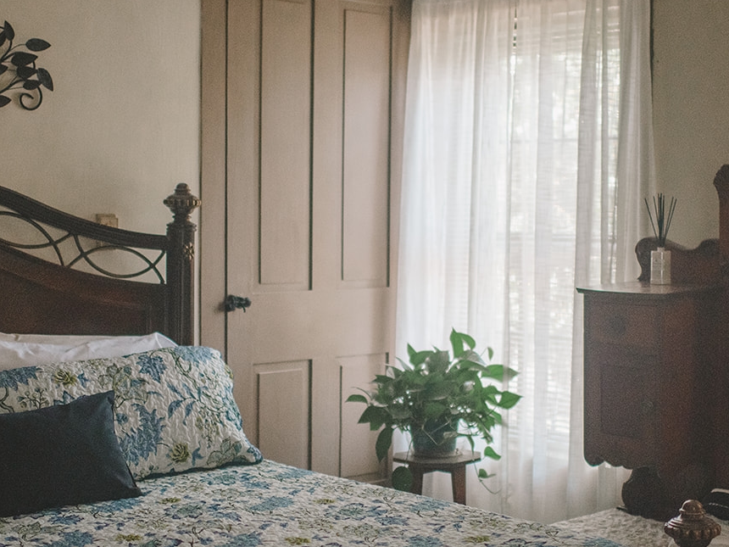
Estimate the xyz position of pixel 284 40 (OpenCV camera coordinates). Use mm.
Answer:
(-306, -888, 4241)

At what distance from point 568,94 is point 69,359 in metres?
2.02

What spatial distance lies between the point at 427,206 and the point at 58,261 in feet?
5.03

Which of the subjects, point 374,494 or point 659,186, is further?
point 659,186

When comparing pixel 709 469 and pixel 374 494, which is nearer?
pixel 374 494

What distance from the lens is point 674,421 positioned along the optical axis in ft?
11.1

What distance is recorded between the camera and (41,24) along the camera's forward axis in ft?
12.0

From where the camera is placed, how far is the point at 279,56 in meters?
4.23

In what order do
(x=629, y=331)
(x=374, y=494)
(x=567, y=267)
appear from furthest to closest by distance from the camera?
(x=567, y=267) > (x=629, y=331) > (x=374, y=494)

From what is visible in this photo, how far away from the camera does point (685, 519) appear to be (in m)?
2.35

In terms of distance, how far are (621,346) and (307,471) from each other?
42.8 inches

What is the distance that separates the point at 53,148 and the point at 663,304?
204 centimetres

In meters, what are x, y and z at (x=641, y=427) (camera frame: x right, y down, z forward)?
(0.87, 0.48, 3.43)

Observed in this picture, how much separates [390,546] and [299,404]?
197 centimetres

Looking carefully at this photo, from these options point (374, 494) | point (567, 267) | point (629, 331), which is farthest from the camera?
point (567, 267)

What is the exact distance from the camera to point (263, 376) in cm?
419

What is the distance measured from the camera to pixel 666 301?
3363 millimetres

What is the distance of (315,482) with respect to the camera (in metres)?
2.99

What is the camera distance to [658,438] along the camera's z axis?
3.37 m

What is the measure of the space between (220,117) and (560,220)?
1.31 m

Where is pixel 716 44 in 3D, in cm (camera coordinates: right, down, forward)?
(117, -76, 370)

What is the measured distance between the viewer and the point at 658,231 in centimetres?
374
